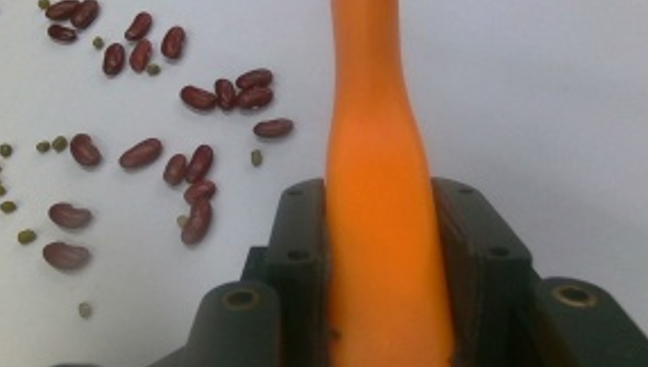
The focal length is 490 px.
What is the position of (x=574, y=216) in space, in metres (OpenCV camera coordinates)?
(0.084, 0.011, 0.164)

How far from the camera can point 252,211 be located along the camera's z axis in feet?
0.571

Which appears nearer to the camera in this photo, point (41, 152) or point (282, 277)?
point (282, 277)

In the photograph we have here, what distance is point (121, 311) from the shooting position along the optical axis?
16.0cm

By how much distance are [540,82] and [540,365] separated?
6.00 inches

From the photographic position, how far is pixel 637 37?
7.71 inches

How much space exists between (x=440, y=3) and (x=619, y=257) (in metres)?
0.125

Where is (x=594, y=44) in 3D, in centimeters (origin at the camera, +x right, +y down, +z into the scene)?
(10.9, -5.6, 19.6)

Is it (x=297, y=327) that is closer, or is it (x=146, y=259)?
(x=297, y=327)

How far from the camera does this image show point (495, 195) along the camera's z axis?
170mm

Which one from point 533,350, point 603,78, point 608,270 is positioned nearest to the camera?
point 533,350

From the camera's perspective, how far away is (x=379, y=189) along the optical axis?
82 millimetres

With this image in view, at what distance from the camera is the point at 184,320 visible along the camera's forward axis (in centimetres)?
15.7

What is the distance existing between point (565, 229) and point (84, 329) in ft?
0.526

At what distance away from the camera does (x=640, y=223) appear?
0.161m

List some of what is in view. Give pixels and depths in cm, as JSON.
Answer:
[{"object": "small hand brush", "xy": [379, 202], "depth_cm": 8.3}]

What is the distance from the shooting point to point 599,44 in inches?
7.71

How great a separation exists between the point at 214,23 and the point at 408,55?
8.7 centimetres
